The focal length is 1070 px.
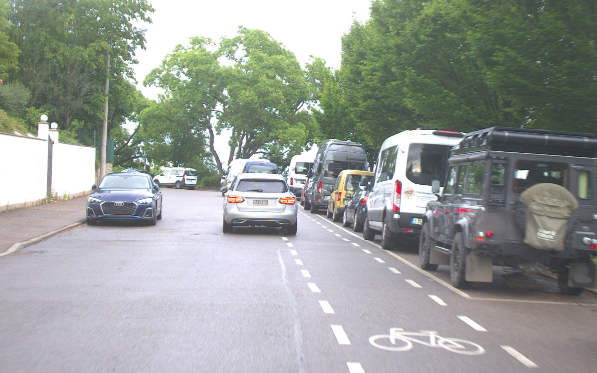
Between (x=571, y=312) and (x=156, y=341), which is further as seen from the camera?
(x=571, y=312)

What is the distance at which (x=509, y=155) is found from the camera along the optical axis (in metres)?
14.0

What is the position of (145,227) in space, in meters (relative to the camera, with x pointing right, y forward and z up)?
(-3.86, 27.29, -1.15)

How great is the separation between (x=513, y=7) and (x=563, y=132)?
6.66 ft

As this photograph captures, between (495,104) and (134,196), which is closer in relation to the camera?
(495,104)

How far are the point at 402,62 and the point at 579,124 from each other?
824 centimetres

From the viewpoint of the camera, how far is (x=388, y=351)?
920 cm

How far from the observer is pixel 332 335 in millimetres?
9891

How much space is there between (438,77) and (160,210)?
26.8ft

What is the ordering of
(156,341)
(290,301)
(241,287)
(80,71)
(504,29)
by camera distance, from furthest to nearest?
(80,71) → (504,29) → (241,287) → (290,301) → (156,341)

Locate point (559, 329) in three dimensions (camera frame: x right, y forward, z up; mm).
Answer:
(2788, 11291, -1548)

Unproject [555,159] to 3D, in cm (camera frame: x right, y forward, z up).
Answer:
(341, 1400, 30)

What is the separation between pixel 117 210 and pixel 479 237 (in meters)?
15.3

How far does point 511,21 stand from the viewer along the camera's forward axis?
52.4 ft

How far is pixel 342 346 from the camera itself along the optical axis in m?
9.28

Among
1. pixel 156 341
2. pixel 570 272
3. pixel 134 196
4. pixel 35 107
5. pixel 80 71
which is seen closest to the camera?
pixel 156 341

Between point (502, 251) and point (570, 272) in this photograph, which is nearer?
point (502, 251)

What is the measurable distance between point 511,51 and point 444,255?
346 cm

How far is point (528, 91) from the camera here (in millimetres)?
15829

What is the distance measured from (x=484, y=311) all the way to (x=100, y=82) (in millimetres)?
43554

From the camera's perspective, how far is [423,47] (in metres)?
22.9

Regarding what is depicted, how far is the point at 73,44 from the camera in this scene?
53540mm

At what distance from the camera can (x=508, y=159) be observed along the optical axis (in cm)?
1402
